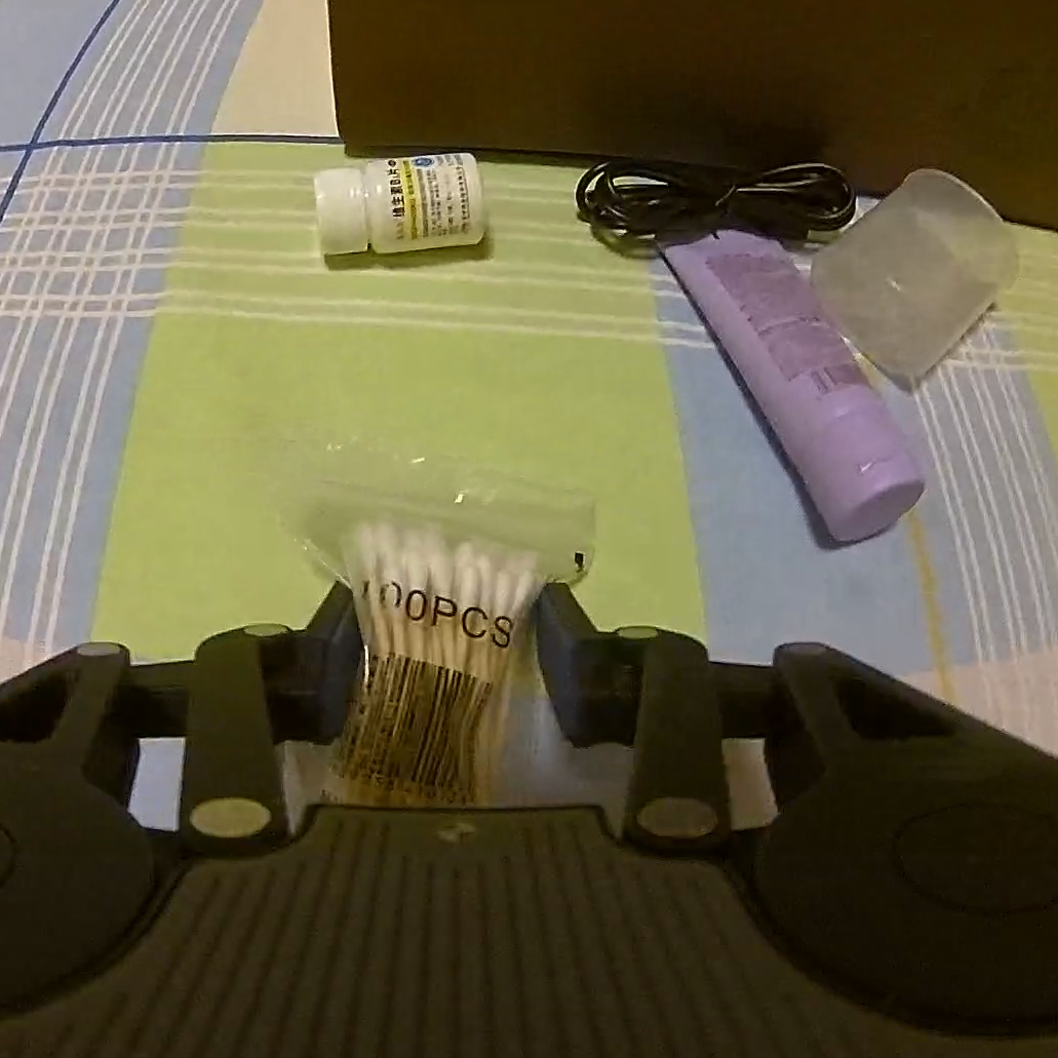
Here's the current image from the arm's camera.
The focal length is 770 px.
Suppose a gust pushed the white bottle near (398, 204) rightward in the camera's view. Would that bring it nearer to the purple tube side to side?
Yes
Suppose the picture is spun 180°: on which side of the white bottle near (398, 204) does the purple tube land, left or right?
Left
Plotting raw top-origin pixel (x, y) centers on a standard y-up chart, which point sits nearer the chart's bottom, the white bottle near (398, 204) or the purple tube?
The white bottle
